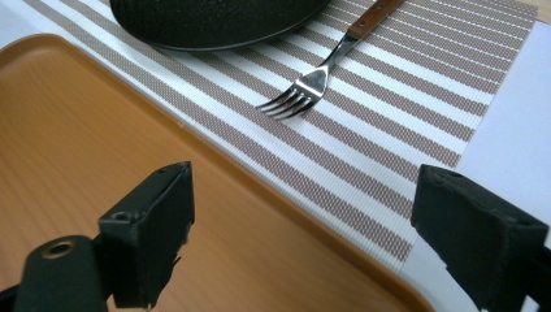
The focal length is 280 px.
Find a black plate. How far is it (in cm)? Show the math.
Position in the image: (189, 25)
Edge pixels: (121, 25), (300, 25)
Size in pixels = 300 − 121 = 179 px
Real size ≈ 14.4 cm
Depth = focal length × real size / size in pixels = 280 × 14.4 / 179 = 22.5 cm
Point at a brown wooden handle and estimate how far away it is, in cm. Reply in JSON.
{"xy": [359, 29], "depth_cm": 21.6}
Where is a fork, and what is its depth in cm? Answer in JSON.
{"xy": [300, 96], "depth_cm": 20.6}
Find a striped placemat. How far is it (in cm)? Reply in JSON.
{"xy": [397, 116], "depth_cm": 19.3}
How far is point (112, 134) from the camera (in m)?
0.200
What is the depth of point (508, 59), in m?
0.207
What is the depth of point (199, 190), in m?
0.175
